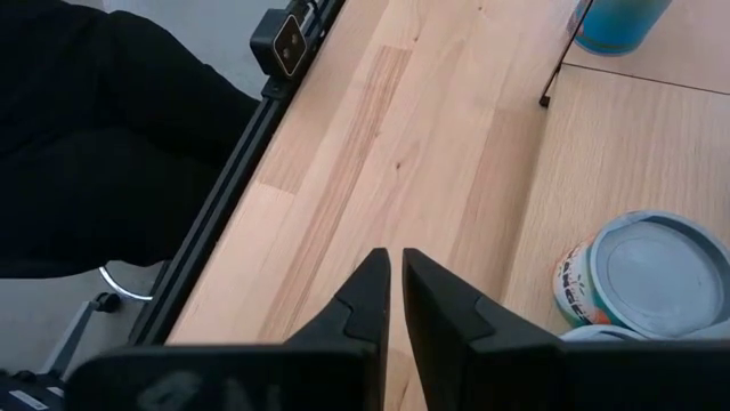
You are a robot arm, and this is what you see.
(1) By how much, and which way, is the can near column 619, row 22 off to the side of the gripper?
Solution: Right: 20.5 centimetres.
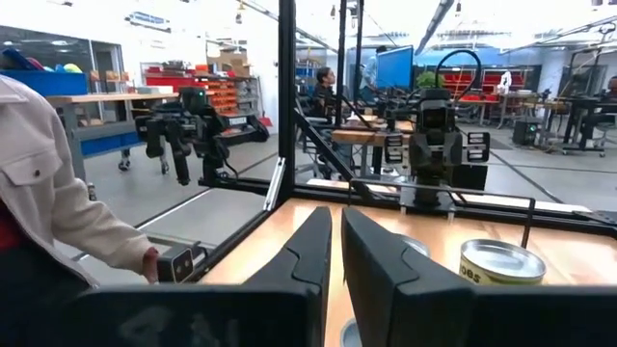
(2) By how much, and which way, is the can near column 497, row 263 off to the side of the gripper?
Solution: Right: 15.9 centimetres.
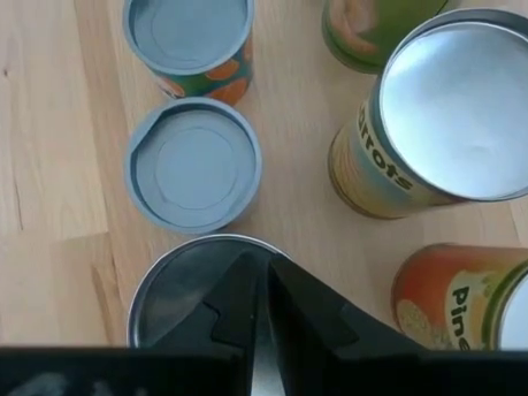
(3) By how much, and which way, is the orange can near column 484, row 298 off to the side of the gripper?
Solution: Right: 8.4 centimetres.
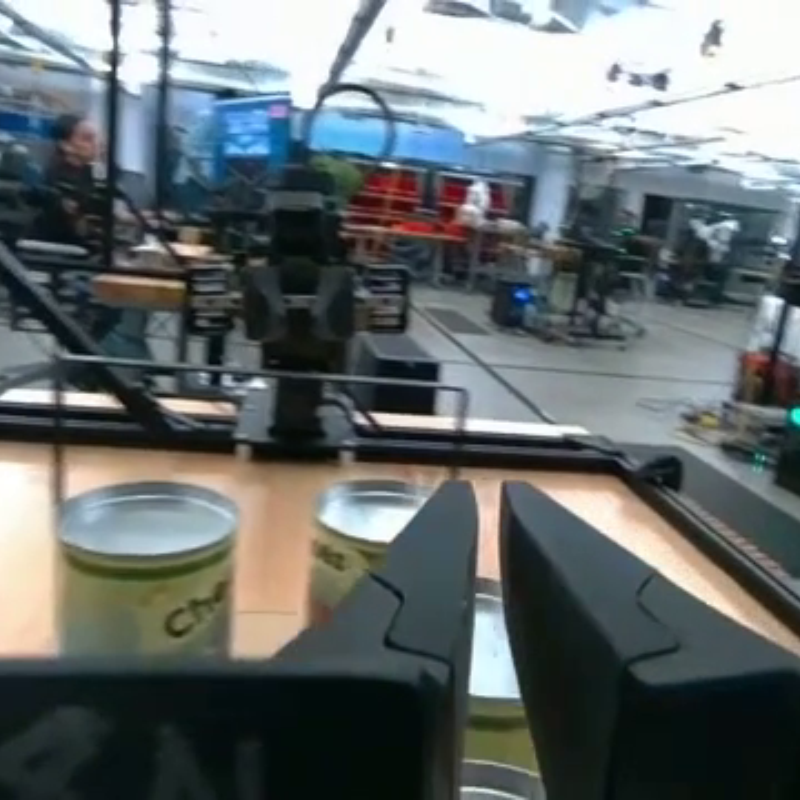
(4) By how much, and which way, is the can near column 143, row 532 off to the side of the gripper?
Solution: Left: 11.8 centimetres.
